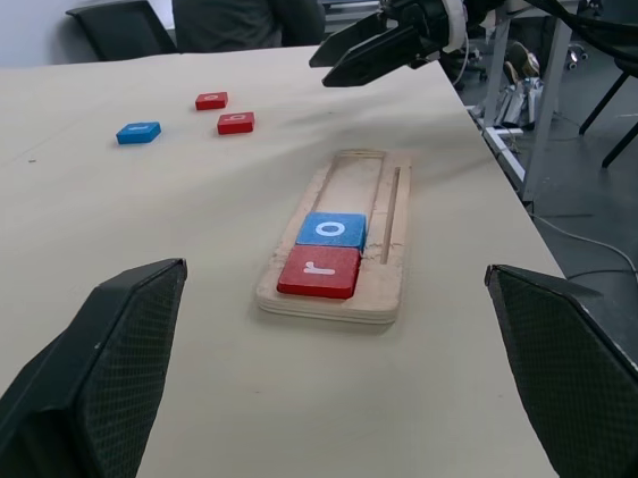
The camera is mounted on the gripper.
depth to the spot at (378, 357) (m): 0.167
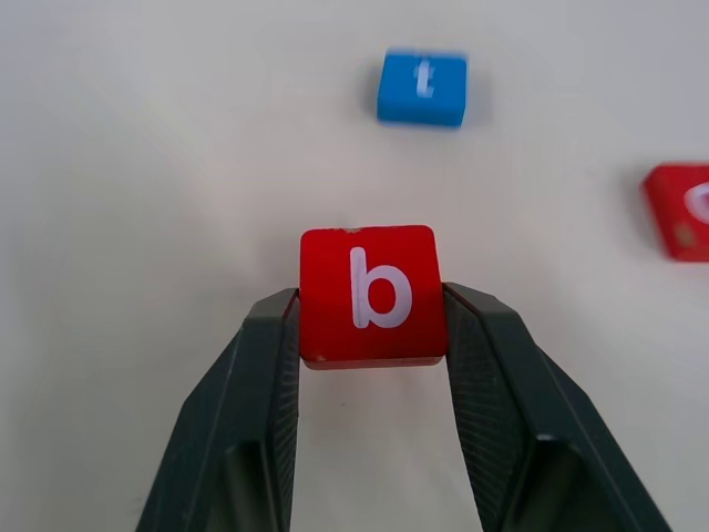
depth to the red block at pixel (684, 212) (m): 0.123
